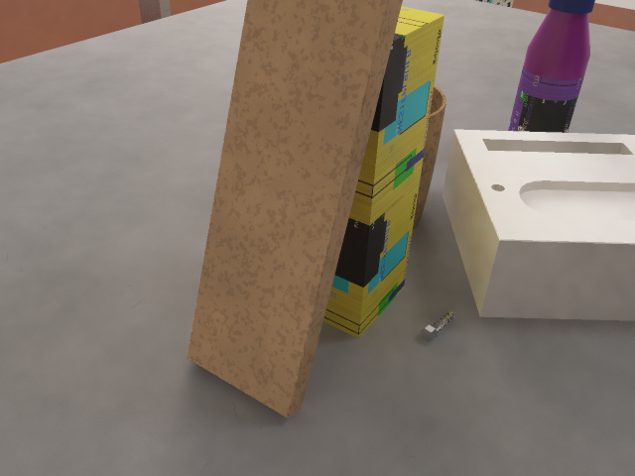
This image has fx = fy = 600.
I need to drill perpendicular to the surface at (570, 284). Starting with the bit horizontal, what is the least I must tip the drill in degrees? 0
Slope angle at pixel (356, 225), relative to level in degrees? 90
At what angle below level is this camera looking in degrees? 36
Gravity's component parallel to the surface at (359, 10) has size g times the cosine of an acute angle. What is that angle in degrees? 19
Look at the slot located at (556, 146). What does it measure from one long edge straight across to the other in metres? 0.017
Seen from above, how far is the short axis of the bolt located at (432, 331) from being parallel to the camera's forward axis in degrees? 46
